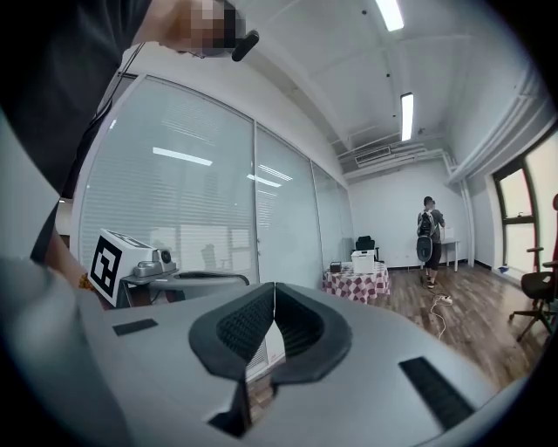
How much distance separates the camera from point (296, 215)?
About 4.8 feet.
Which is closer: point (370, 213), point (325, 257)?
Point (325, 257).
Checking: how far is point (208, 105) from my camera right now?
About 2.9 feet.
